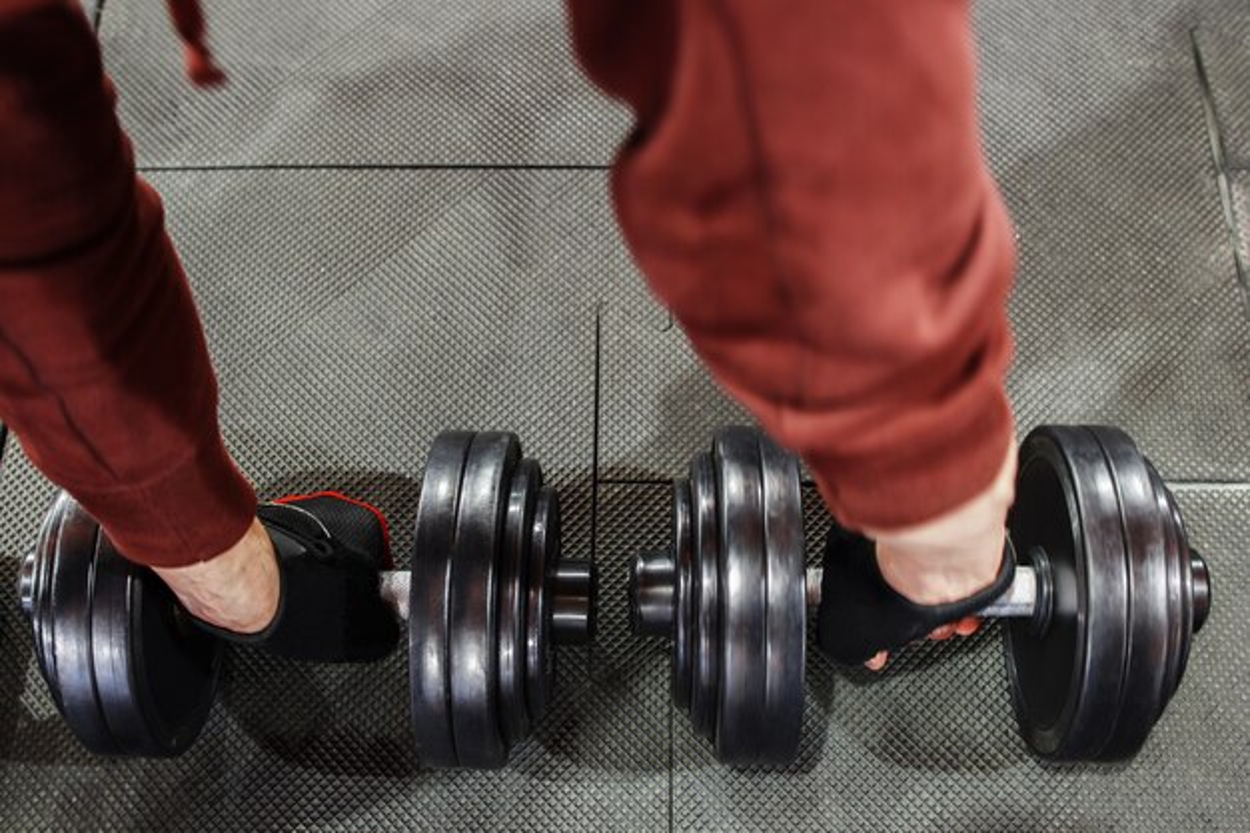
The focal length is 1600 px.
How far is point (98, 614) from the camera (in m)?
1.08
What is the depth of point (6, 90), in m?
0.77
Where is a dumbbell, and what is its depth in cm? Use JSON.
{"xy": [442, 600], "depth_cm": 105.0}
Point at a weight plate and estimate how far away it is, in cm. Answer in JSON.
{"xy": [436, 600], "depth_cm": 105.1}
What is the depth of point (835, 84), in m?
0.62
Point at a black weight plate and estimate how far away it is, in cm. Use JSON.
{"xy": [741, 596], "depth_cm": 102.5}
